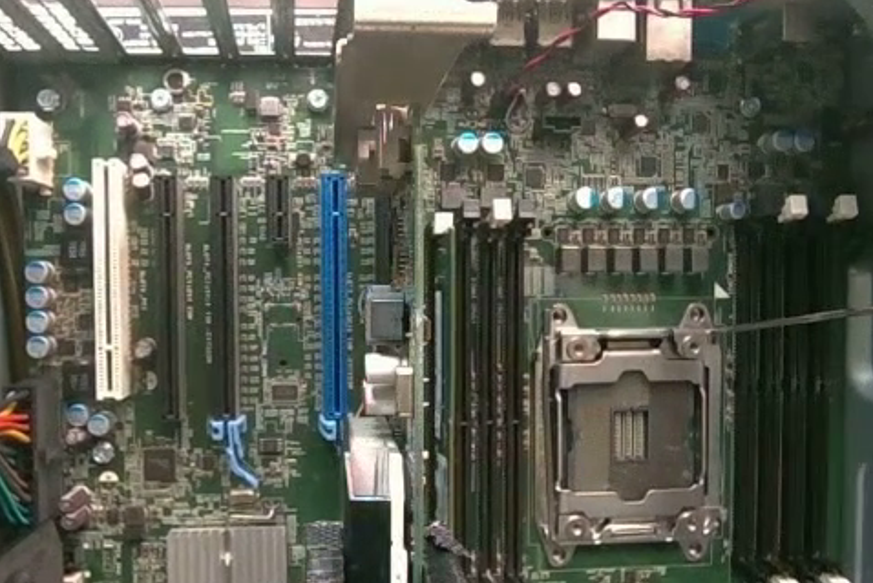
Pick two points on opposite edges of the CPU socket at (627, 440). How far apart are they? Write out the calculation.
Actual size ≈ 8.4 cm
Endpoints: (626, 330), (629, 544)
Size in the image = √((629 - 626)² + (544 - 330)²) = 214 px
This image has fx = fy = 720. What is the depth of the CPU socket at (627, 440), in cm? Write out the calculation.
Distance from the camera = focal length · actual size / size in the image = 720 · 8.4 / 214 = 28.3 cm
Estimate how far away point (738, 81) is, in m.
0.282
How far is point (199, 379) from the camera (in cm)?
27.2
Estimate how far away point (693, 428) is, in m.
0.283
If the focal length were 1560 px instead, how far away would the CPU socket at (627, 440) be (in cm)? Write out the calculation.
Distance from the camera = focal length · actual size / size in the image = 1560 · 8.4 / 214 = 61.2 cm
